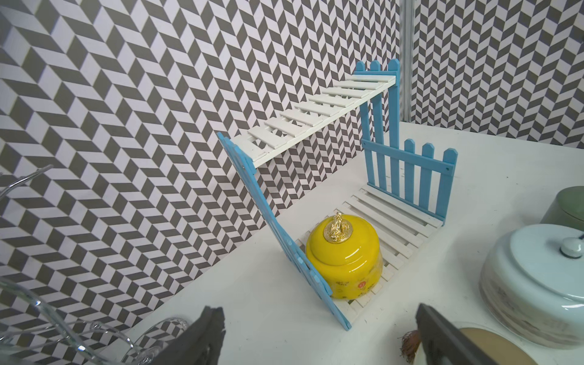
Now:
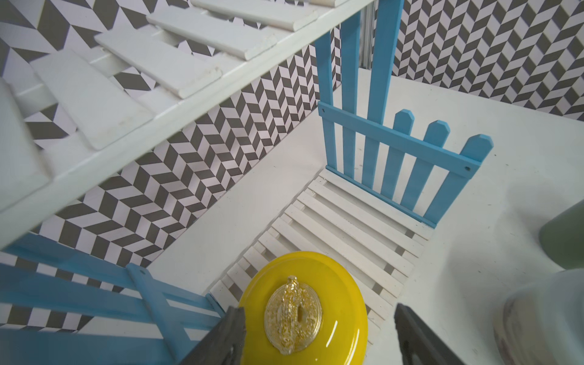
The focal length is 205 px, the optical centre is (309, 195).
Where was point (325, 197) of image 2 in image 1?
[364, 201]
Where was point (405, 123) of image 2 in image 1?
[410, 146]
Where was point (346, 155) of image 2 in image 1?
[380, 173]
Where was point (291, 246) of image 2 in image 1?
hidden
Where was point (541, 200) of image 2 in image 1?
[543, 208]
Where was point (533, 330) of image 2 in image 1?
[489, 261]
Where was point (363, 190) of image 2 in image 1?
[392, 197]
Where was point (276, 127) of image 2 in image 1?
[335, 160]
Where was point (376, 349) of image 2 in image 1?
[392, 287]
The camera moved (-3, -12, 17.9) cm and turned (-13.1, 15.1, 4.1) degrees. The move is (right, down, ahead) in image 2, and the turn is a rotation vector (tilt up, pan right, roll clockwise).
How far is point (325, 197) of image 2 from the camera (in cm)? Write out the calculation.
Same point in image 1: (364, 201)
Lens distortion: small
With the camera's turn undone = (364, 201) rotated by (13.1, -15.1, -4.1) degrees = (308, 152)
Disparity in y = 152 - 197 = -45 px
Pixels from centre = 152 - 195 = -43 px
Depth = (focal length * move down - pixels from centre * move ahead) / disparity = (205 * (-12) - (-43) * 17.9) / (-45) = (-2460 - (-769.7)) / (-45) = -1690.3 / (-45) = 37.6 cm
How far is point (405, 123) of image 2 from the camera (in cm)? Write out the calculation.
Same point in image 1: (410, 146)
Lens distortion: small
With the camera's turn undone = (410, 146) rotated by (13.1, -15.1, -4.1) degrees = (349, 94)
Disparity in x = 349 - 405 = -56 px
Pixels from centre = 349 - 309 = 40 px
Depth = (focal length * move right - pixels from centre * move ahead) / disparity = (205 * (-3) - 40 * 17.9) / (-56) = (-615 - 716) / (-56) = -1331 / (-56) = 23.8 cm
